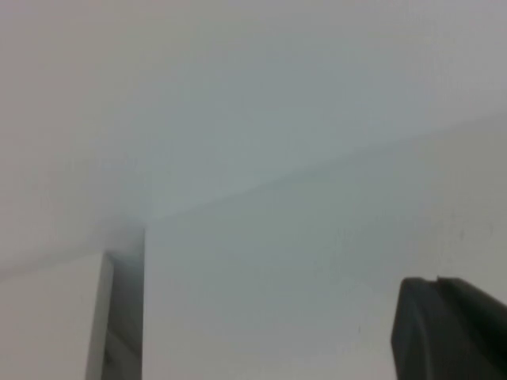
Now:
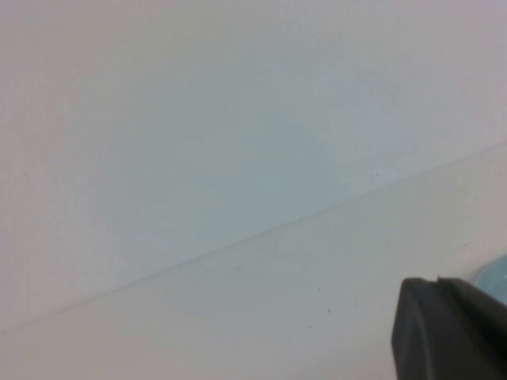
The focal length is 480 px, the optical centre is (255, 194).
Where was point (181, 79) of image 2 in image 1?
out of view
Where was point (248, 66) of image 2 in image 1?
out of view
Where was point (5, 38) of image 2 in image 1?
out of view
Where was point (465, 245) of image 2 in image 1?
out of view
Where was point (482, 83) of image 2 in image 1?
out of view
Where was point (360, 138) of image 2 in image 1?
out of view
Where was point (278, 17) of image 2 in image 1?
out of view
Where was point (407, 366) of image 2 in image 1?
on the gripper
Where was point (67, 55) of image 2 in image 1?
out of view
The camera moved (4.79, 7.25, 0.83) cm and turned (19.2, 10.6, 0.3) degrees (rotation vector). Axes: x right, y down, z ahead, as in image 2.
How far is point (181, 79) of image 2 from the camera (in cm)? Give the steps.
Match in image 1: out of view, so can't triangulate
Depth ≈ 40.9 cm
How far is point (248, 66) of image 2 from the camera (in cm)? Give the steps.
Match in image 1: out of view, so can't triangulate
Depth ≈ 42.0 cm
